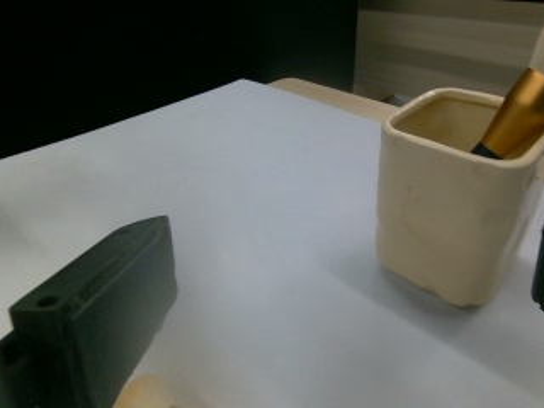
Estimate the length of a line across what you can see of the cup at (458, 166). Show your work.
Physical span ≈ 12.8 cm
Opposite edges: (419, 286), (483, 94)
Span in pixels = √((483 - 419)² + (286 - 94)²) = 202 px
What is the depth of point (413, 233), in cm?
21.8
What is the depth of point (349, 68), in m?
1.400
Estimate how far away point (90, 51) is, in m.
0.827
